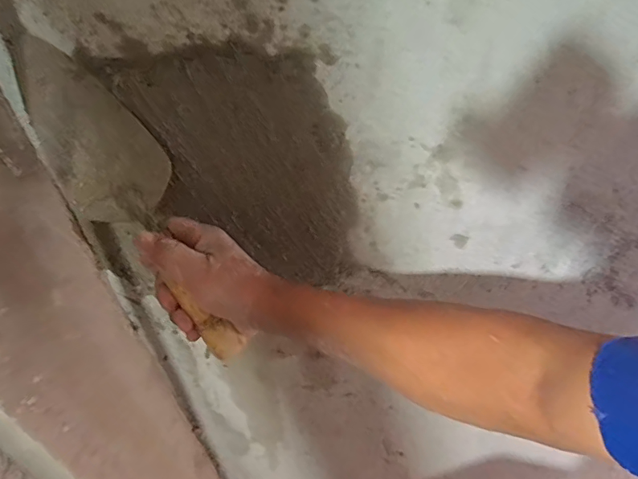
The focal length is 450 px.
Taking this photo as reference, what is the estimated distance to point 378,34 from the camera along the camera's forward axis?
354mm

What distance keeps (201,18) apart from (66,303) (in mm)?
334

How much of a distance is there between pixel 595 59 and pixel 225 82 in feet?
1.005

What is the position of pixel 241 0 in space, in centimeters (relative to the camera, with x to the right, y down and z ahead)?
(-6.0, -18.4, 34.4)

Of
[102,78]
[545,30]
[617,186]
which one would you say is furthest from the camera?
[617,186]

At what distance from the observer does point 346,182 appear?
17.75 inches

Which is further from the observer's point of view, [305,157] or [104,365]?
[104,365]

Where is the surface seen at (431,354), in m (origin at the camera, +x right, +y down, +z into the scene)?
(0.086, 0.088, 0.341)

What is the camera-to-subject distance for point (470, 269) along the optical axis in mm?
521

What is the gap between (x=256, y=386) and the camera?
2.357ft

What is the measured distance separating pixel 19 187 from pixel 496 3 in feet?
1.463

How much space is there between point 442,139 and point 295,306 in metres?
0.204

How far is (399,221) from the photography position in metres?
0.481

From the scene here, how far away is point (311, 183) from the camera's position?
455 millimetres

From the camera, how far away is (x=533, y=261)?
51.2 centimetres

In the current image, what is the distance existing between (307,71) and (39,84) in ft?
0.736

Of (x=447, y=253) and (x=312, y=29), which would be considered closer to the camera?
(x=312, y=29)

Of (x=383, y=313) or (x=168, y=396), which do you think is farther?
(x=168, y=396)

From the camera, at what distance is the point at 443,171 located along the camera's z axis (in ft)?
1.429

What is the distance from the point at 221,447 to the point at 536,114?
793 mm

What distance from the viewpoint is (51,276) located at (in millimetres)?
470

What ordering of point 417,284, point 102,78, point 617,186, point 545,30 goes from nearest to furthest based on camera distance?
point 545,30, point 102,78, point 617,186, point 417,284

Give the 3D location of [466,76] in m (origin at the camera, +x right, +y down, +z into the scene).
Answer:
(0.124, -0.137, 0.373)
